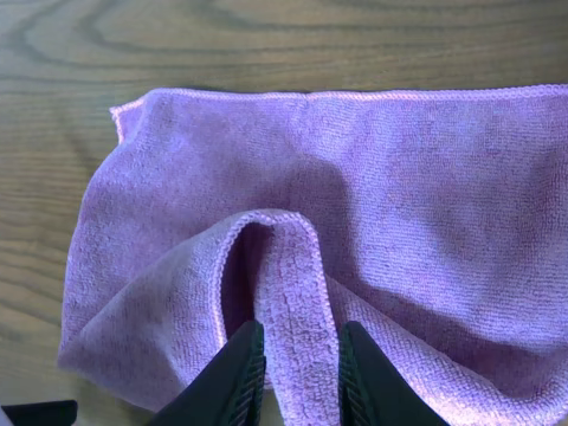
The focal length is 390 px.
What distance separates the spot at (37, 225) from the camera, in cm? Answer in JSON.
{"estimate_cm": 29}
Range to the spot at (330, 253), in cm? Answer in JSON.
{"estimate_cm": 20}
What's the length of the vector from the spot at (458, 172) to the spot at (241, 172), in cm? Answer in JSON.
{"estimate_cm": 12}
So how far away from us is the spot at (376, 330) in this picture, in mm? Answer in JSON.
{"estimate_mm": 162}
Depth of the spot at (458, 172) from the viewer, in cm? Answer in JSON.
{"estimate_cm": 19}
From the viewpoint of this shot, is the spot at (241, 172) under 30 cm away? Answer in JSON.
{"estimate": true}
